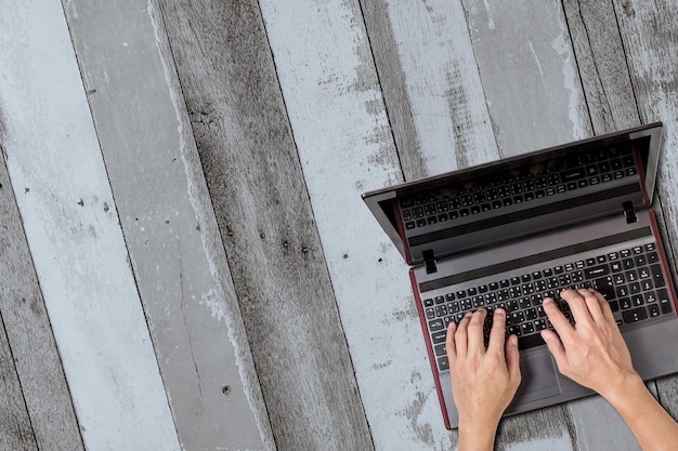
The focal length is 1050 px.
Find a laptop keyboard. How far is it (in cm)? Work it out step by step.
Location: (529, 292)
Edge pixels: (427, 320), (663, 275)
Size in the image = √((663 - 427)² + (320 - 275)²) = 240 px
Real size ≈ 34.1 cm
Depth = focal length × real size / size in the image = 1050 × 34.1 / 240 = 149.2 cm
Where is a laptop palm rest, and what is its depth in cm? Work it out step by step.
Location: (536, 377)
Edge pixels: (521, 409), (546, 348)
Size in the image = √((546 - 521)² + (409 - 348)²) = 66 px
Real size ≈ 9.4 cm
Depth = focal length × real size / size in the image = 1050 × 9.4 / 66 = 149.5 cm
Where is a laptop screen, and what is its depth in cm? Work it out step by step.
Location: (519, 195)
Edge pixels: (385, 227), (657, 160)
Size in the image = √((657 - 385)² + (227 - 160)²) = 280 px
Real size ≈ 38.8 cm
Depth = focal length × real size / size in the image = 1050 × 38.8 / 280 = 145.5 cm
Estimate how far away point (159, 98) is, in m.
1.556
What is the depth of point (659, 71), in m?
1.522
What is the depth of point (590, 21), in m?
1.526
